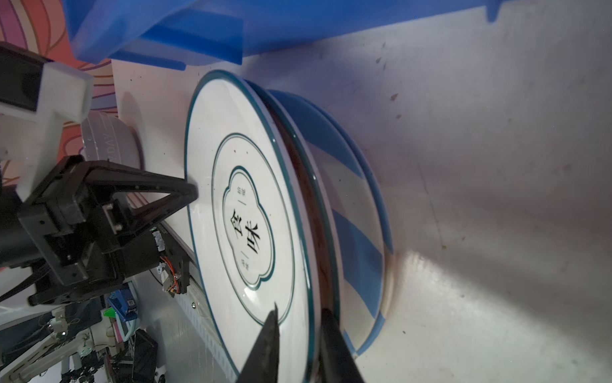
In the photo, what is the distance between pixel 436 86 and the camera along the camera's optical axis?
10.2 centimetres

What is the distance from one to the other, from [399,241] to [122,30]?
0.554 ft

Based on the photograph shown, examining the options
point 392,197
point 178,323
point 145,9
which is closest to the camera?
point 145,9

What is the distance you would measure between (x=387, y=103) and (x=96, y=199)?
216 millimetres

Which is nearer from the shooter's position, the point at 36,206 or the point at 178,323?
the point at 36,206

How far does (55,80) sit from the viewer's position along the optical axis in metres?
0.14

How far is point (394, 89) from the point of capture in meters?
0.11

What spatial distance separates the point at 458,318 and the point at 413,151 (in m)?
0.08

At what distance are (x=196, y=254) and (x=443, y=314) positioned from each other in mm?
216

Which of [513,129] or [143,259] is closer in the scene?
[513,129]

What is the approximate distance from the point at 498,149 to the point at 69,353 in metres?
1.50

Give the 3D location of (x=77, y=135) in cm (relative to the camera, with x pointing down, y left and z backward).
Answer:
(-12.0, 51.8, -49.2)

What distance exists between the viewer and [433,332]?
12.2 centimetres

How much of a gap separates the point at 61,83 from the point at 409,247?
0.24m

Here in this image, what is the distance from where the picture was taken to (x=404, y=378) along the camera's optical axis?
137 millimetres

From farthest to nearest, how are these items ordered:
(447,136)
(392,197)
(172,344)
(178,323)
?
(172,344), (178,323), (392,197), (447,136)

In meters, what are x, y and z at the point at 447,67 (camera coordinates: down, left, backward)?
(-0.049, -0.060, -0.098)

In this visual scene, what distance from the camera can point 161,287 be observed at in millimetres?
459

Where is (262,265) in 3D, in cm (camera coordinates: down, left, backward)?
(4.9, 3.2, -15.8)

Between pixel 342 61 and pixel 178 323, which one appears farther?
pixel 178 323

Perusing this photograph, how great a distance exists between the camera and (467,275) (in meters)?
0.11

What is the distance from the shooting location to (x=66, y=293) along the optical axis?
0.28 meters

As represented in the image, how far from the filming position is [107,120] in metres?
0.37
